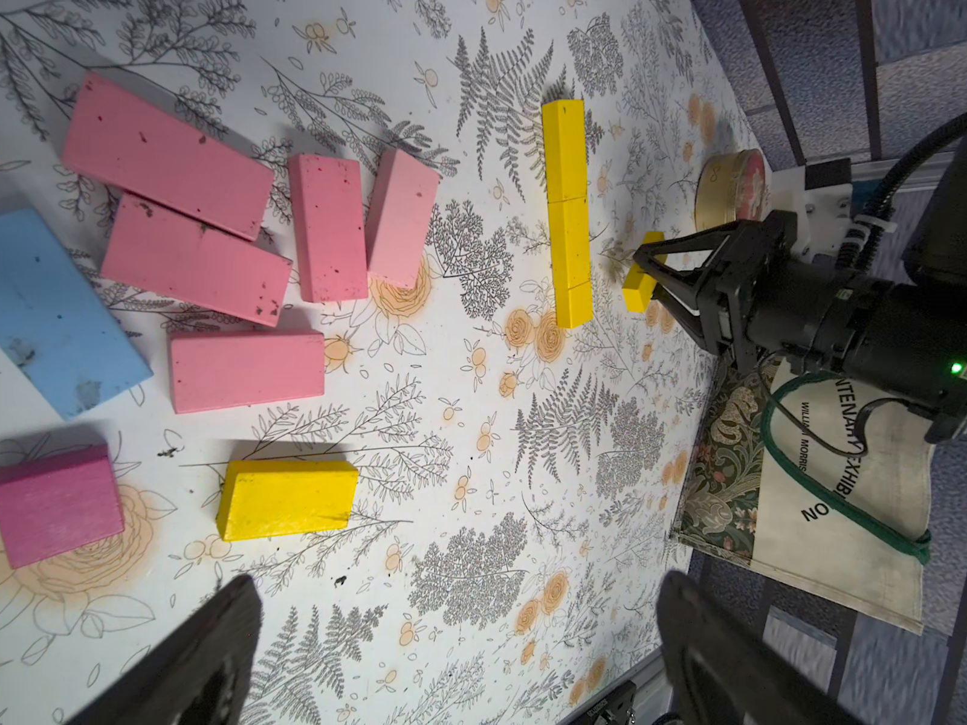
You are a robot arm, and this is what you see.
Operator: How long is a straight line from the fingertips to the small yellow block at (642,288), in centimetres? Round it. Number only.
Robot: 31
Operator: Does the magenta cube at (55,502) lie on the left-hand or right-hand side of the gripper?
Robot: left
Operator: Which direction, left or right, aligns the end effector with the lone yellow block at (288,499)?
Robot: left
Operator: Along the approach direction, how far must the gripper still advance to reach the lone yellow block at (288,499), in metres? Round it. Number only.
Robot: 0.08
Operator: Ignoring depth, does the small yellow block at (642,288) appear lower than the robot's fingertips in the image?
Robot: No.
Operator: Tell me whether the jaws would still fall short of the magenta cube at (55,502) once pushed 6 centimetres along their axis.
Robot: No.
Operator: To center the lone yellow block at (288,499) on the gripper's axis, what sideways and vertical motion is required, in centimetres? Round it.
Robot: 8 to the left, then 5 down
